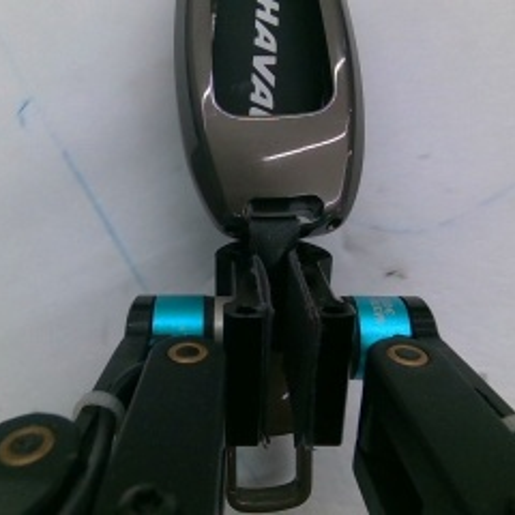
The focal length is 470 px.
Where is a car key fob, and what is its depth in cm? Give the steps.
Location: (269, 86)
Edges: (180, 120), (360, 114)
Apparent span = sqrt((360 - 180)^2 + (120 - 114)^2) = 180 px
Real span ≈ 3.6 cm
Depth = focal length * real span / apparent span = 470 * 3.6 / 180 = 9.4 cm
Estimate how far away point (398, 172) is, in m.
0.130
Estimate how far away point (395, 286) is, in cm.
12.8
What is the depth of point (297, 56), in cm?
9.4
